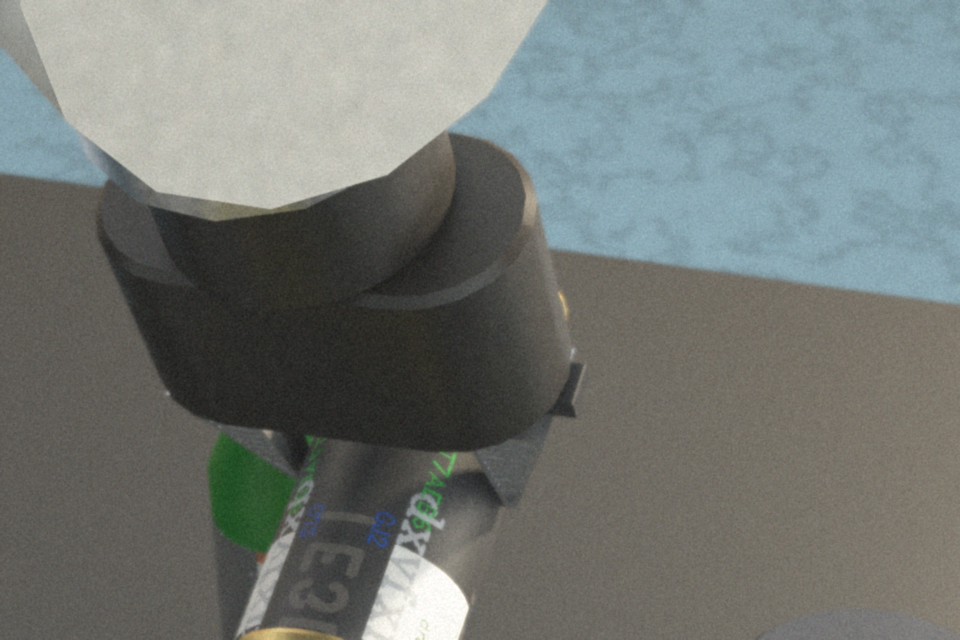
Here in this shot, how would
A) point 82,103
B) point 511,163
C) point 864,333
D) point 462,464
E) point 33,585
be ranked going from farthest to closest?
1. point 864,333
2. point 33,585
3. point 462,464
4. point 511,163
5. point 82,103

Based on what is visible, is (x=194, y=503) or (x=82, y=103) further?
(x=194, y=503)

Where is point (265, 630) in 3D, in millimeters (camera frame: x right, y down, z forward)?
(-51, 74, 614)

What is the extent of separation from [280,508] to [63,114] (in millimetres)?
327

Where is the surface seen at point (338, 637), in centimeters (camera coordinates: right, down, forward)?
(-3.4, 7.5, 60.8)

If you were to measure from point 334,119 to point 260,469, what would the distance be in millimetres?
297

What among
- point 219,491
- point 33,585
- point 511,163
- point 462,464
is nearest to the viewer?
point 511,163

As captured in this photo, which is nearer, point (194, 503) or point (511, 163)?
point (511, 163)

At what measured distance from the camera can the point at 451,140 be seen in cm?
58.4

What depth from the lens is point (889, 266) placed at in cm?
253.7

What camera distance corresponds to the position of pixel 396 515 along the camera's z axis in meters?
0.628

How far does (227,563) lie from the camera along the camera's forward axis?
30.74 inches

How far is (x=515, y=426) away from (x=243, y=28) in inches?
6.63

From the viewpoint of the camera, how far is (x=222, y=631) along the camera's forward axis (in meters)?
0.806

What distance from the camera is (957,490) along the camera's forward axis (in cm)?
94.0

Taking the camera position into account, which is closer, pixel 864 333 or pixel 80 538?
pixel 80 538

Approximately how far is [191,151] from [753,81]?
2.434 meters

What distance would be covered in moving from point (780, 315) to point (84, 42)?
0.629m

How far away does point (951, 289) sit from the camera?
8.207 feet

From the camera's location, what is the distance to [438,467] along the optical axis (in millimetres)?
639

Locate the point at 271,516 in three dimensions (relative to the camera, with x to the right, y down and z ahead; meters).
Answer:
(-0.062, 0.058, 0.760)

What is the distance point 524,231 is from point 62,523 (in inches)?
16.12

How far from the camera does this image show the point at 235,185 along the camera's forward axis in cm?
47.0
